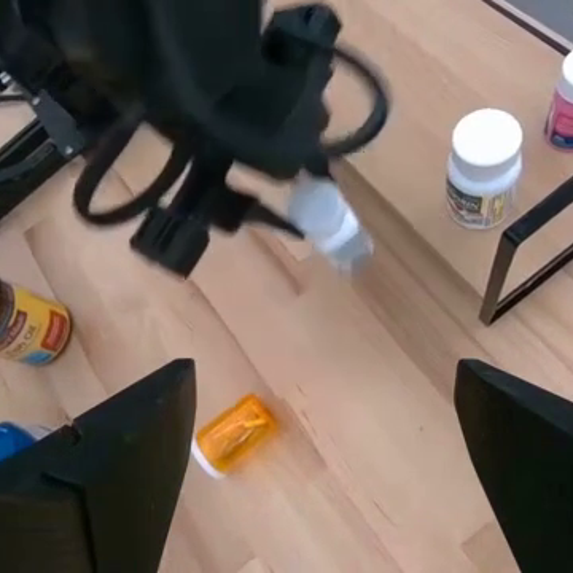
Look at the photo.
what depth is the small orange bottle seen at (x=242, y=428) at

43.1 cm.

Judging by the image, how wide do you think the white-capped medicine bottle seen at (x=486, y=158) is?

4.8 cm.

What distance separates the white-capped medicine bottle seen at (x=486, y=158) from the camera?

33.3 cm.

Along its longest axis, how long is the small orange bottle seen at (x=242, y=428)?

7.1 cm.

Teleop here, how wide is the small orange bottle seen at (x=242, y=428) so I can set the jaws?

4.0 cm.

